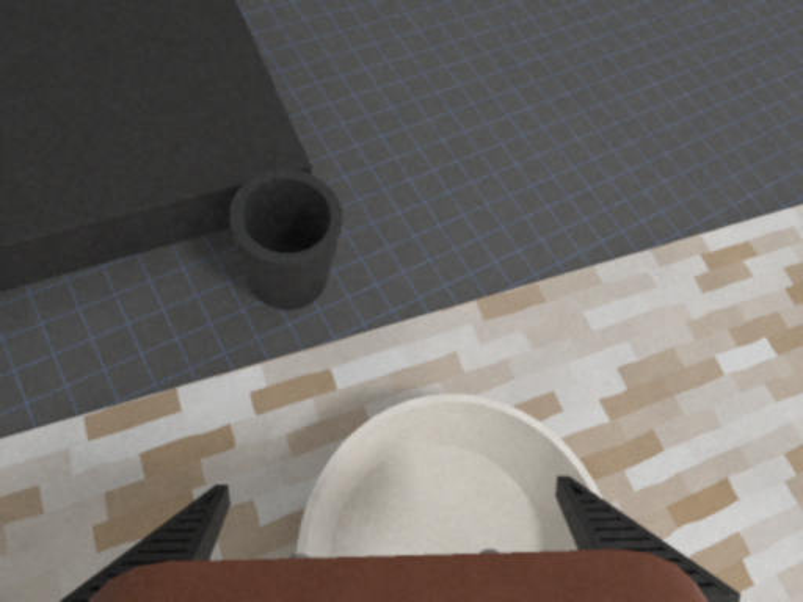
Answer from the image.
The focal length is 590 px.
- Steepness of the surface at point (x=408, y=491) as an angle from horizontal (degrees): 0°
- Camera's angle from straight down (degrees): 26°
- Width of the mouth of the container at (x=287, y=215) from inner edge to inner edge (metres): 0.03 metres
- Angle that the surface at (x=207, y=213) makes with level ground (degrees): 90°
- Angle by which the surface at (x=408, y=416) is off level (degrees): 80°
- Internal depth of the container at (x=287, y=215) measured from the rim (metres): 0.05 metres
